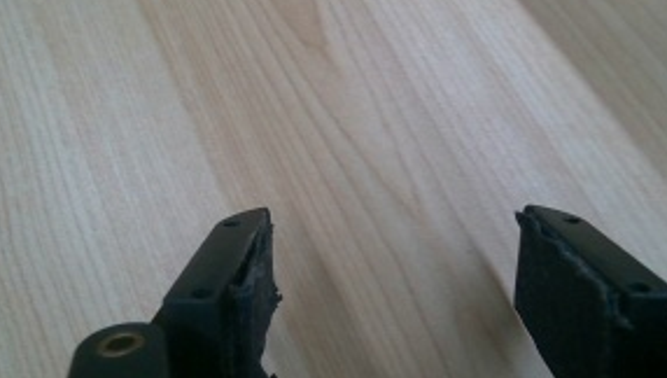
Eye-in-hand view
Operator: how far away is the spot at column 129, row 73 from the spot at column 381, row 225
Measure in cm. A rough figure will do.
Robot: approximately 8 centimeters
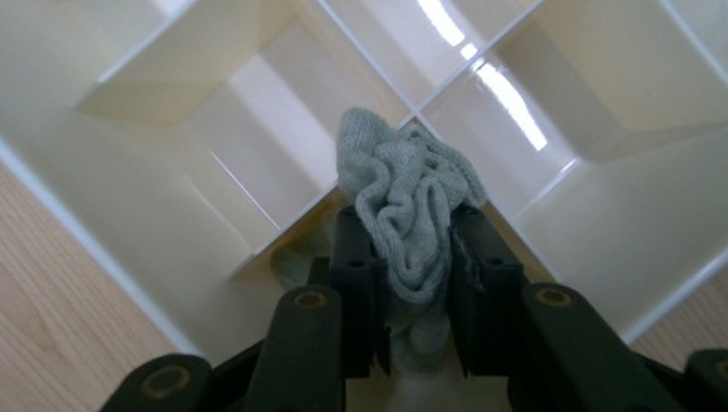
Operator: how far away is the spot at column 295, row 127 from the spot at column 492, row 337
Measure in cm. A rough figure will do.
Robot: approximately 10 centimeters
